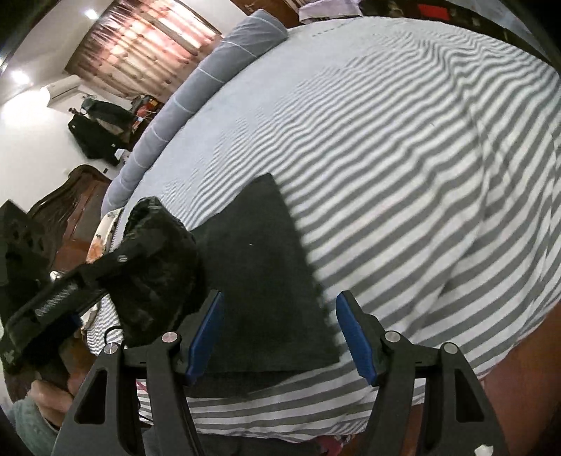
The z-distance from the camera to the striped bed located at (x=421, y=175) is 14.0 cm.
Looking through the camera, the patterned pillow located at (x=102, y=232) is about 84.3 cm away.
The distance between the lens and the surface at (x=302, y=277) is 16.7 cm.
